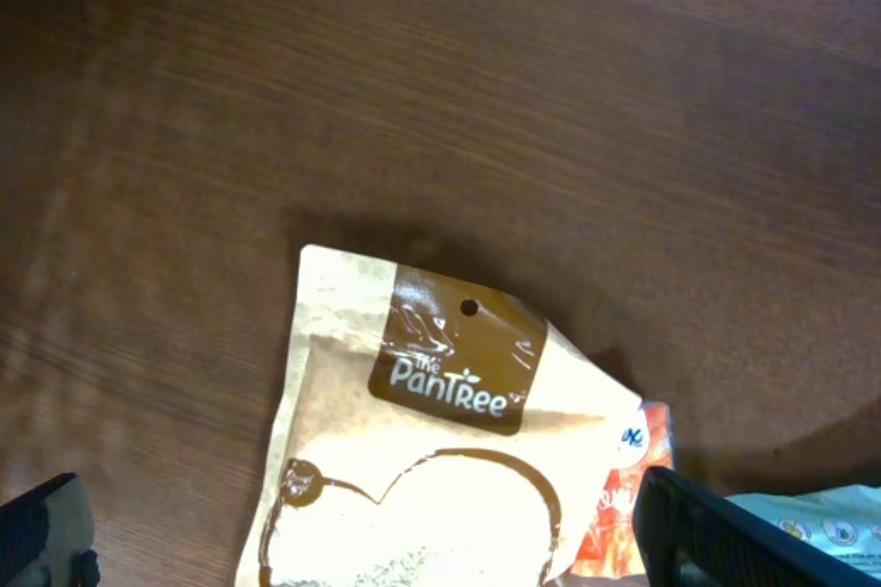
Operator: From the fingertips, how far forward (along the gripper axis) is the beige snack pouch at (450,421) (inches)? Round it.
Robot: About 5 inches along the axis.
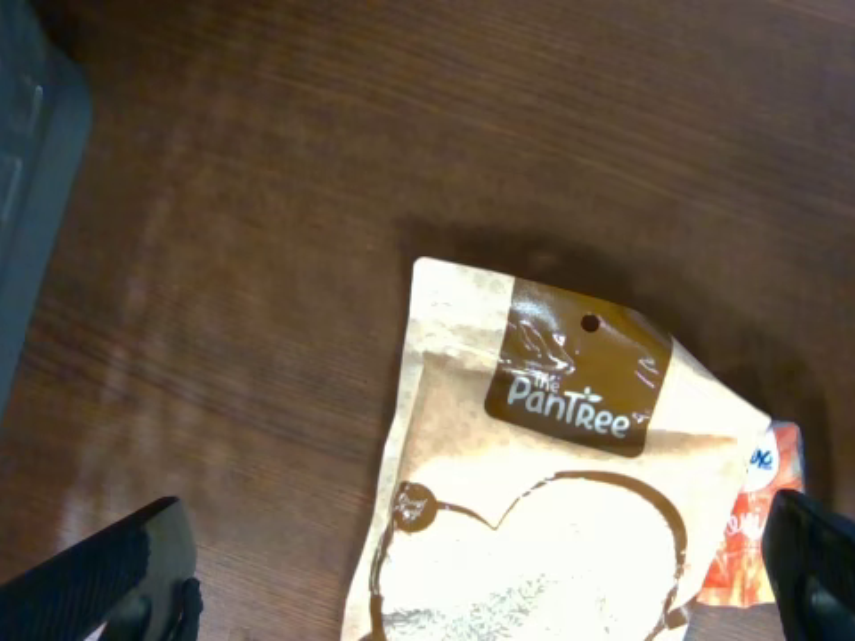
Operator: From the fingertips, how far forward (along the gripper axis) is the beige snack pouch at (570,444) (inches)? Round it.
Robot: About 5 inches along the axis.
